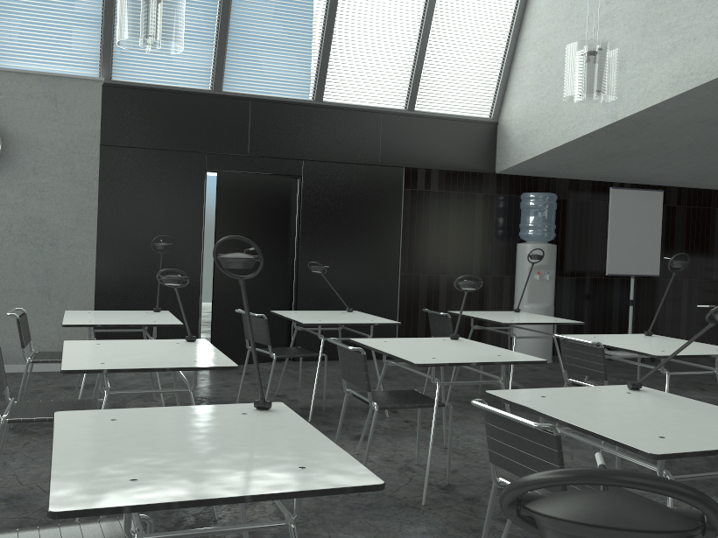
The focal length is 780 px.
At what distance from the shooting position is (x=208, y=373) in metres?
6.84

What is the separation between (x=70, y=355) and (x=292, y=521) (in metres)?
1.94

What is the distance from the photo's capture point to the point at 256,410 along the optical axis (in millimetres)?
2434

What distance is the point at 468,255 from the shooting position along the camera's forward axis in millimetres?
8223

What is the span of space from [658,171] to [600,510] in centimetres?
853

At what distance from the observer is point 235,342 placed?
726 centimetres

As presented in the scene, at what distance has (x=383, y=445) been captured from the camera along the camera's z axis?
4592 millimetres

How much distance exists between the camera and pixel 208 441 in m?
2.05

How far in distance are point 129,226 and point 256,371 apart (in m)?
5.00

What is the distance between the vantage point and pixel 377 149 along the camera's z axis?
7811mm

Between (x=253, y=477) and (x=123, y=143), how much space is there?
5741mm

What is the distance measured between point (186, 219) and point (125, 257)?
650 mm

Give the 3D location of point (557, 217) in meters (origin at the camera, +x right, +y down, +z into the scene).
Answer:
(2.20, -0.57, 8.60)

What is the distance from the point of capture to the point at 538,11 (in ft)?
25.2

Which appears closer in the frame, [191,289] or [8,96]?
[8,96]

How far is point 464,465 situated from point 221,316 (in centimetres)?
349

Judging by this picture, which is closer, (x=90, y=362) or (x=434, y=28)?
(x=90, y=362)

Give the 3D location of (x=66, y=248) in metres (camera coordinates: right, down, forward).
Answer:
(-2.49, -0.18, 6.63)

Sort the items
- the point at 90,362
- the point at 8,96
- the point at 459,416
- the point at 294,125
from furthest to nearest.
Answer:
the point at 294,125 > the point at 8,96 > the point at 459,416 > the point at 90,362

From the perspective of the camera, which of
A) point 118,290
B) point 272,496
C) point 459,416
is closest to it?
point 272,496

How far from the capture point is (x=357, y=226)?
7.79 meters

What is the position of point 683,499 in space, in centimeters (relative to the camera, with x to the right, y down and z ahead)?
(21, 15, 50)

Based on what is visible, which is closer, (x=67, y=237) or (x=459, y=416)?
(x=459, y=416)
